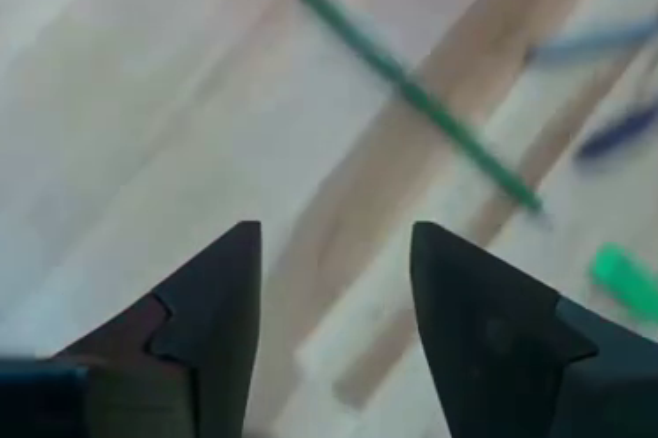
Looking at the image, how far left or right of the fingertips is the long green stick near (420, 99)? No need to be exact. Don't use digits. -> Fifty-one millimetres to the right
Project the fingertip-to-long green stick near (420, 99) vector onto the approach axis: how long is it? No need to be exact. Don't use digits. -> One hundred seventy-five millimetres
